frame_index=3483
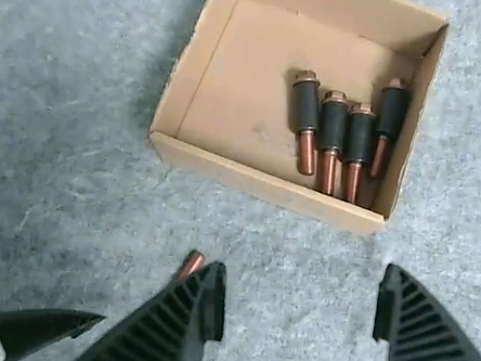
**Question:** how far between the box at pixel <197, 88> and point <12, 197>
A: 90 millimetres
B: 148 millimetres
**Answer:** B: 148 millimetres

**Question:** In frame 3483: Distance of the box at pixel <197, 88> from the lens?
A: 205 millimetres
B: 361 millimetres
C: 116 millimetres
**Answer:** B: 361 millimetres

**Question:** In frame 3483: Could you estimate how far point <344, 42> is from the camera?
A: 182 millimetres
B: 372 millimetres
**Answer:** B: 372 millimetres

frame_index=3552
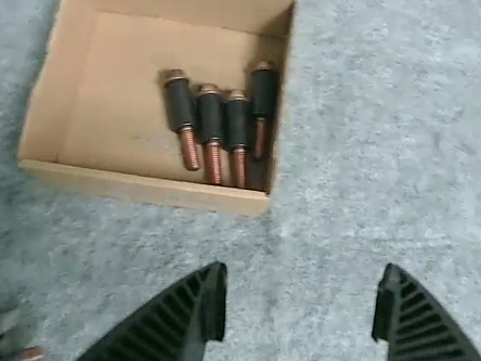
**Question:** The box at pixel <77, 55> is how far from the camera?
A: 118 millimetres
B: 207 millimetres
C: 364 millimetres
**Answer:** C: 364 millimetres

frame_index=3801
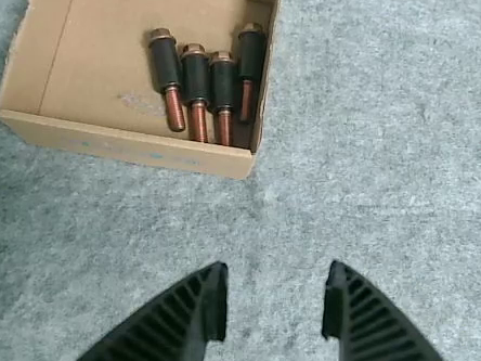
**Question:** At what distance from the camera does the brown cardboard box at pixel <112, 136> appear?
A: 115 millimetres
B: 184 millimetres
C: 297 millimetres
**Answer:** C: 297 millimetres

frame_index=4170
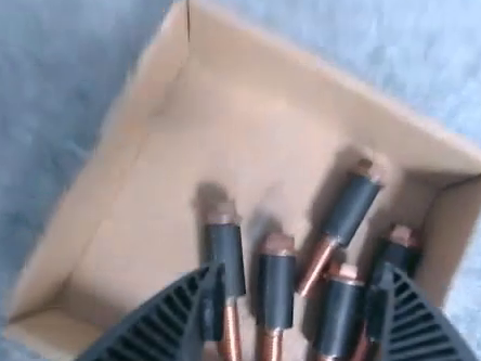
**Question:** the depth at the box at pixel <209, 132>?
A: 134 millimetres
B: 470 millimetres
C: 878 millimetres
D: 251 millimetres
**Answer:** D: 251 millimetres

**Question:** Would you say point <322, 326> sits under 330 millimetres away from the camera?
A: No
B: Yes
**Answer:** B: Yes

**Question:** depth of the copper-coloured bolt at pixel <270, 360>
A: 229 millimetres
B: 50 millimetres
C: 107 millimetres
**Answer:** A: 229 millimetres

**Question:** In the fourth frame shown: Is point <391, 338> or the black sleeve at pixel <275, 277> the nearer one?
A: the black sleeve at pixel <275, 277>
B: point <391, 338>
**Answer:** B: point <391, 338>

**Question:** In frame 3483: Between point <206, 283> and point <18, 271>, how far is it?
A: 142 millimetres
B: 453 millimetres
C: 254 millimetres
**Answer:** C: 254 millimetres

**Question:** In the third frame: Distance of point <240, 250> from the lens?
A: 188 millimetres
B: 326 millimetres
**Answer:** B: 326 millimetres

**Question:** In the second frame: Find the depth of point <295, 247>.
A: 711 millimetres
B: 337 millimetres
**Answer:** B: 337 millimetres

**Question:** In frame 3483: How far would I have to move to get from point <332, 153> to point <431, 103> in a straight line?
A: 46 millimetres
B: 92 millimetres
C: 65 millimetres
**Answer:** B: 92 millimetres

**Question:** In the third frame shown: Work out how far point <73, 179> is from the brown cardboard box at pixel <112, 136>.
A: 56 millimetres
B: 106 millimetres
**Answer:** A: 56 millimetres

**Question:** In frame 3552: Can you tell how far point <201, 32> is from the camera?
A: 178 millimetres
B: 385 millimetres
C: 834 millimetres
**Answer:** B: 385 millimetres

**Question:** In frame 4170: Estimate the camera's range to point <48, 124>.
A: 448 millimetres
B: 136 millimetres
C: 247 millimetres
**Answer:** C: 247 millimetres

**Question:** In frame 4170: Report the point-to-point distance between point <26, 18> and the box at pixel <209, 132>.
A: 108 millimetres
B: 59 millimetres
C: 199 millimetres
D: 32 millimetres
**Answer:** A: 108 millimetres

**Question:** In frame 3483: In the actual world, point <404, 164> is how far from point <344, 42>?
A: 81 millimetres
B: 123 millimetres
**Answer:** B: 123 millimetres

